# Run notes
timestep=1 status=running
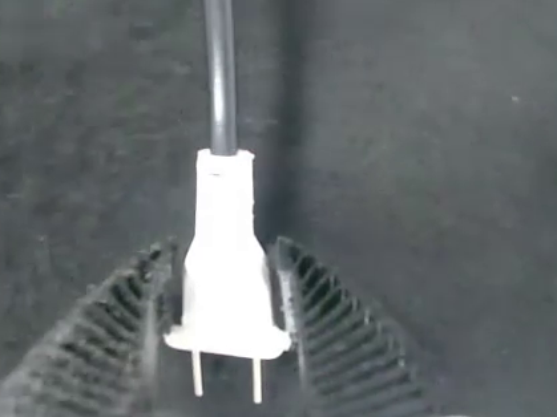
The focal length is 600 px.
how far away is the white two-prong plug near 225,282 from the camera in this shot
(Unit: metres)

0.113 m

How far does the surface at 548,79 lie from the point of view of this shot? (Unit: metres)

0.129 m

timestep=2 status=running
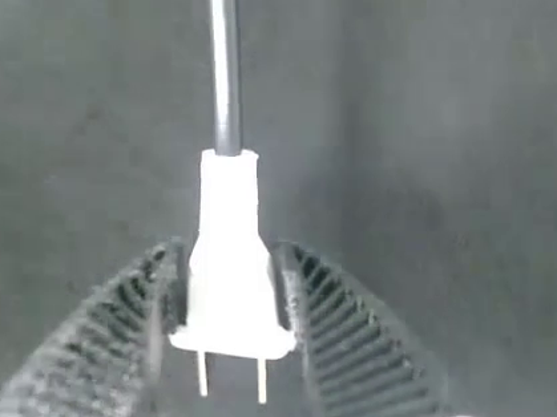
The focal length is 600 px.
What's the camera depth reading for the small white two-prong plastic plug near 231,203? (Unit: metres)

0.112 m

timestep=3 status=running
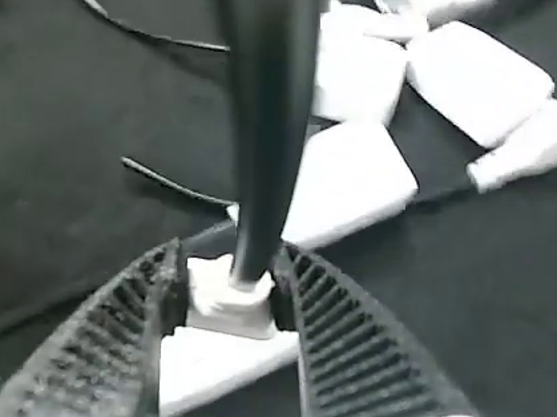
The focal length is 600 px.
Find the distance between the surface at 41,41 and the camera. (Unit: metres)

0.256 m

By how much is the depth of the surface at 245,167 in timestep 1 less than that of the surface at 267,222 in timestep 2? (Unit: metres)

0.054 m

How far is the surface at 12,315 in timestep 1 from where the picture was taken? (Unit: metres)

0.133 m

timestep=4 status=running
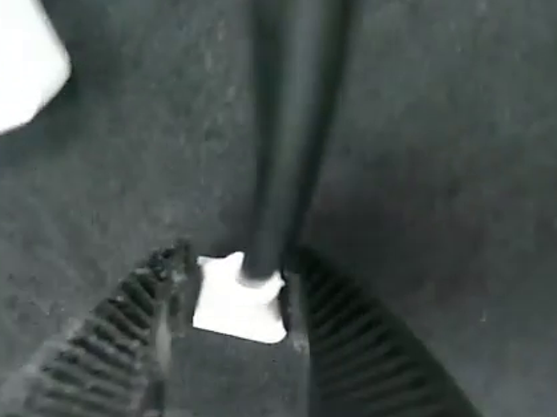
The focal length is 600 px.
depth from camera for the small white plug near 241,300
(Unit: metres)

0.124 m

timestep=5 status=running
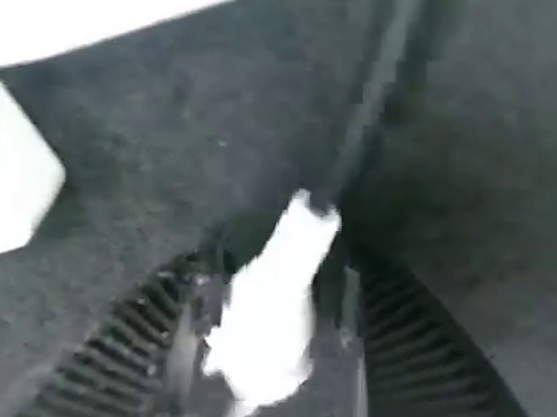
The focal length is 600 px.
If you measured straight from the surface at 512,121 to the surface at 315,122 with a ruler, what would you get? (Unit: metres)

0.032 m

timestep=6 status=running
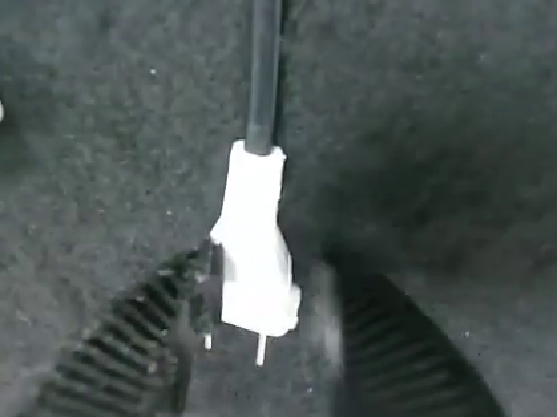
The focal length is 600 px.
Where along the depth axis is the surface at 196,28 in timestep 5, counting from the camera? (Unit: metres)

0.091 m

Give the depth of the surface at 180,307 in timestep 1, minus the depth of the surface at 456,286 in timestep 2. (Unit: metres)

-0.051 m

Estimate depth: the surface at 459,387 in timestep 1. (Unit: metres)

0.136 m

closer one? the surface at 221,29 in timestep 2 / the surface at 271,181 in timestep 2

The surface at 221,29 in timestep 2

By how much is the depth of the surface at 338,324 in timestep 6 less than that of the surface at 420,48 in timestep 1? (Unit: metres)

0.023 m

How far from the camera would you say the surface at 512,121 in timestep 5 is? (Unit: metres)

0.098 m

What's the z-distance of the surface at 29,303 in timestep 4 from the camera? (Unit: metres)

0.147 m

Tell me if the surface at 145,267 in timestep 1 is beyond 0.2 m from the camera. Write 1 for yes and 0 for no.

0

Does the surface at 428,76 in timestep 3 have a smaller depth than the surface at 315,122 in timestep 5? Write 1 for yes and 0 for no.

0

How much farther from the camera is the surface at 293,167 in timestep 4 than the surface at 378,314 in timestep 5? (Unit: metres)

0.022 m

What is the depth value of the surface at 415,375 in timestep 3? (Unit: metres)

0.091 m

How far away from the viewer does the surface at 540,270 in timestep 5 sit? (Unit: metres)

0.118 m

